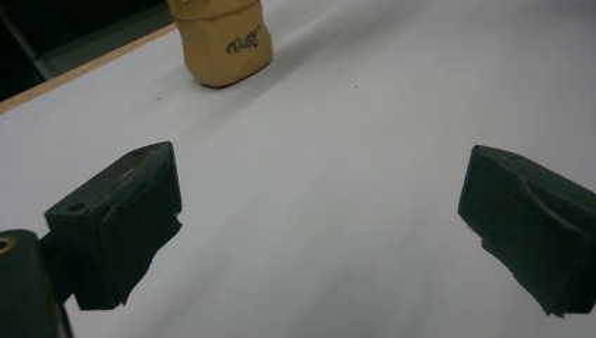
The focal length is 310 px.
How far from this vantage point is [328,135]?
20.9 cm

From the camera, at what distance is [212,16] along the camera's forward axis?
237 millimetres

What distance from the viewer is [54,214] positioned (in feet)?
0.197

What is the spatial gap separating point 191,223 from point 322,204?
74mm

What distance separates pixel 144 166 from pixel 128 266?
0.082ft

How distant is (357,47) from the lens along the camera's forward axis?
29.9 centimetres

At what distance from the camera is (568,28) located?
0.267m

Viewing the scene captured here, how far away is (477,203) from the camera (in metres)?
0.086

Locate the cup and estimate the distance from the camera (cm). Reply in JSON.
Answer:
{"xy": [221, 38], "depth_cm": 24.9}

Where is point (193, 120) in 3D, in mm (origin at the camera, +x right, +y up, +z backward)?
(-84, 39, -248)

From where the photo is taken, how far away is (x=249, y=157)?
0.205m

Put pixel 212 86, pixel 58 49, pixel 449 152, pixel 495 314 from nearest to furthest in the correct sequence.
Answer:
pixel 495 314 < pixel 449 152 < pixel 212 86 < pixel 58 49

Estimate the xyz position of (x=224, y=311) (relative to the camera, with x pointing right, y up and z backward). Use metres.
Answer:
(-0.032, -0.063, -0.133)

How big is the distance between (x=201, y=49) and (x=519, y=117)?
0.241 metres

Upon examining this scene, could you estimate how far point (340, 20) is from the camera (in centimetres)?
35.5

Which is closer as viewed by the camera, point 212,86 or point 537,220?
point 537,220

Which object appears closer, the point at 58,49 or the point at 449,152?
the point at 449,152

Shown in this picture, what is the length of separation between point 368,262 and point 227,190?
0.093 m
